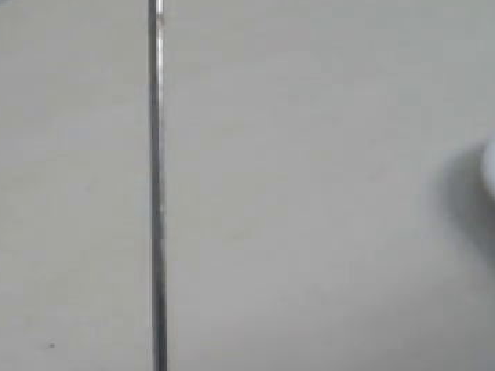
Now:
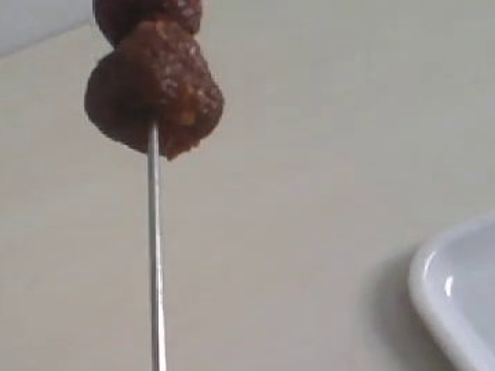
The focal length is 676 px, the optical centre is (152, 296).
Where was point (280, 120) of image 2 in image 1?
[338, 31]
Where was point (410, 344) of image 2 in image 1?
[486, 230]
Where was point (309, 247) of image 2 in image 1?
[374, 145]
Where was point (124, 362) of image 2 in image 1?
[187, 255]
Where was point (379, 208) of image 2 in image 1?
[446, 107]
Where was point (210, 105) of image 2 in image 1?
moved
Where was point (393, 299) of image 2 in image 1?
[466, 190]
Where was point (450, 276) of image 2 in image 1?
out of view
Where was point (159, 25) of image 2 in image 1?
out of view
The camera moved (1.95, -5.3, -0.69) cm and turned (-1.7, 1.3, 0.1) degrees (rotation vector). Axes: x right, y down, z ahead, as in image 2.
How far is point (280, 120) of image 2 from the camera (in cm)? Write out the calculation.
In image 1: (338, 31)
Lens distortion: small
Corrected for the turn = (338, 31) rotated by (1.7, -1.3, -0.1) degrees = (323, 9)
Disparity in y = 9 - 120 = -111 px
Pixels from centre = 9 - 296 = -287 px
Depth = (focal length × move down - pixels from centre × move ahead) / disparity = (676 × (-5.3) - (-287) × (-0.69)) / (-111) = (-3582.8 - 198.03) / (-111) = -3780.83 / (-111) = 34.1 cm
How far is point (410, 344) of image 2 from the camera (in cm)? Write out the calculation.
In image 1: (486, 230)
Lens distortion: small
Corrected for the turn = (486, 230) rotated by (1.7, -1.3, -0.1) degrees = (468, 210)
Disparity in y = 210 - 344 = -134 px
Pixels from centre = 210 - 296 = -86 px
Depth = (focal length × move down - pixels from centre × move ahead) / disparity = (676 × (-5.3) - (-86) × (-0.69)) / (-134) = (-3582.8 - 59.34) / (-134) = -3642.14 / (-134) = 27.2 cm
